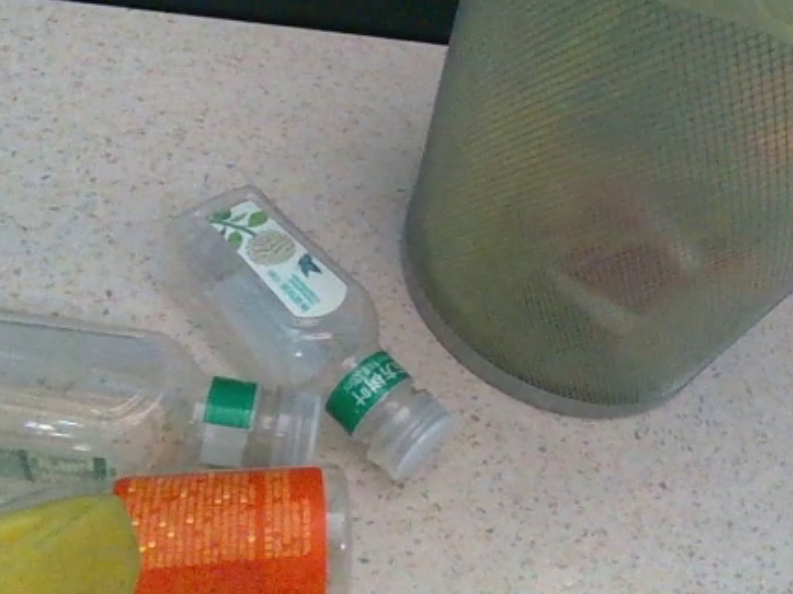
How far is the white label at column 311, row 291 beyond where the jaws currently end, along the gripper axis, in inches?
approx. 9.0 in
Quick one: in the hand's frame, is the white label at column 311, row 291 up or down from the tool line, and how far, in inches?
3.5 in down
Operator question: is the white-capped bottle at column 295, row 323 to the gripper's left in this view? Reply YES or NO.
YES
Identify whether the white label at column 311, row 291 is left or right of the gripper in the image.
left
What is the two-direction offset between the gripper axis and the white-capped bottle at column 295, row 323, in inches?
3.5 in left, 3.8 in down
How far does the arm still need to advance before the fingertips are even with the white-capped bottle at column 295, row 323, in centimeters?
approx. 21.2 cm
